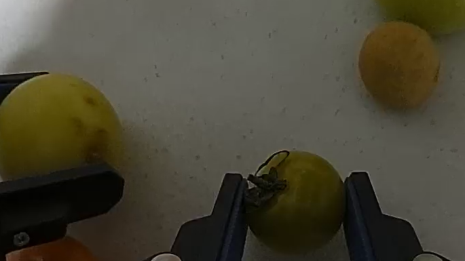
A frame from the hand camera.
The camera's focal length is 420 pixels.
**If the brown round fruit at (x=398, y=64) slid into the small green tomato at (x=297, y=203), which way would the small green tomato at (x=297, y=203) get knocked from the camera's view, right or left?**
left

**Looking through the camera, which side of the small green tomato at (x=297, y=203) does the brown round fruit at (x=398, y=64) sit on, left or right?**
right

